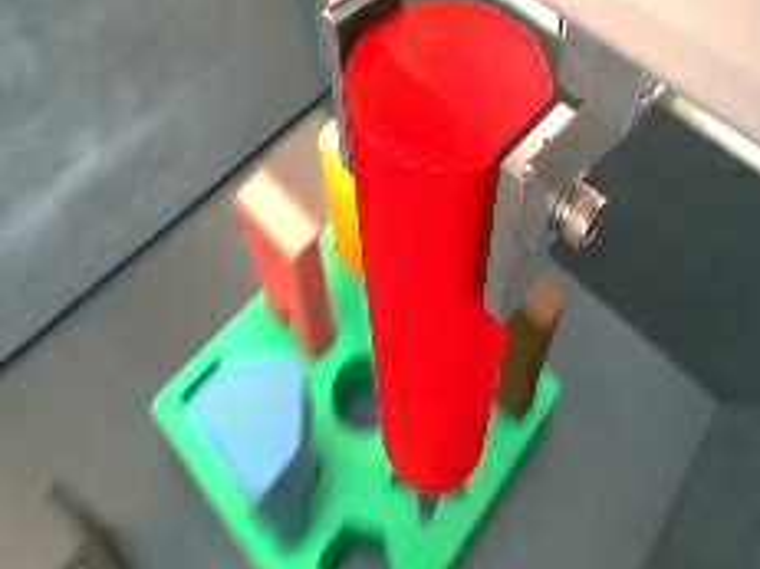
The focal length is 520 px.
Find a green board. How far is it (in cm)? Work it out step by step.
Position in the image: (356, 501)
Edge pixels: (182, 370), (461, 549)
Apparent span = sqrt((461 - 182)^2 + (549 - 370)^2) = 331 px
Real span: about 24.1 cm
Distance from the camera = focal length * real span / apparent span = 520 * 24.1 / 331 = 37.9 cm
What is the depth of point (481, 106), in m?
0.120
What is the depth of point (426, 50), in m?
0.130
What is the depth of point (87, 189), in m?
0.494
